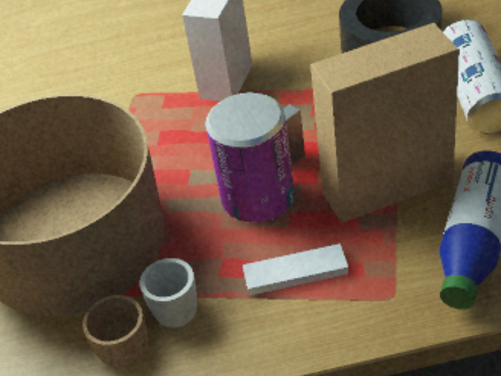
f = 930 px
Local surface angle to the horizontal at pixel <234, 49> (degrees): 90 degrees
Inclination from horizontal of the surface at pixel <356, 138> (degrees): 90 degrees
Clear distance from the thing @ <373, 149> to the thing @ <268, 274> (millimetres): 34 mm
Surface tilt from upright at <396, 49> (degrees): 90 degrees
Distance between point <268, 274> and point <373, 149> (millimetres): 149 mm
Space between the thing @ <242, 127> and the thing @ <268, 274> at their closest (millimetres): 53 mm
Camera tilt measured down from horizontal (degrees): 45 degrees
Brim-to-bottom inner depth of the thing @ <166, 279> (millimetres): 41 mm
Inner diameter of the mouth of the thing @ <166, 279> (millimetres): 39 mm
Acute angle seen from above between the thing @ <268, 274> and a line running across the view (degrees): 10 degrees
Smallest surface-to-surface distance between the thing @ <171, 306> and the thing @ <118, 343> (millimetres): 7 mm
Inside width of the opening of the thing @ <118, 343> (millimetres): 46 mm
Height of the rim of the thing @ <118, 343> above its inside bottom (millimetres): 32 mm
